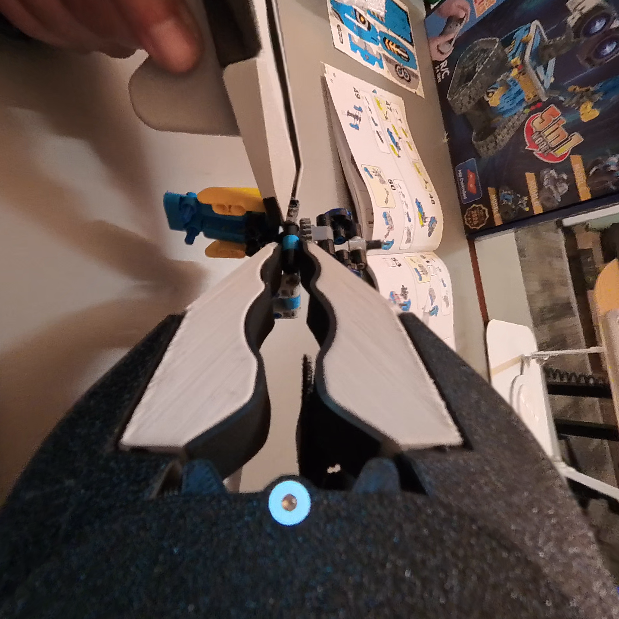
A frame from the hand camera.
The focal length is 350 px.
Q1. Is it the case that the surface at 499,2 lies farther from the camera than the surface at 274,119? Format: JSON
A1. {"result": true}

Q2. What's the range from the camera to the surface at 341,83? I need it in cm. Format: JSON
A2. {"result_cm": 31.7}

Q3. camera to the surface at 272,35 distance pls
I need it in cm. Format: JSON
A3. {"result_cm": 13.7}

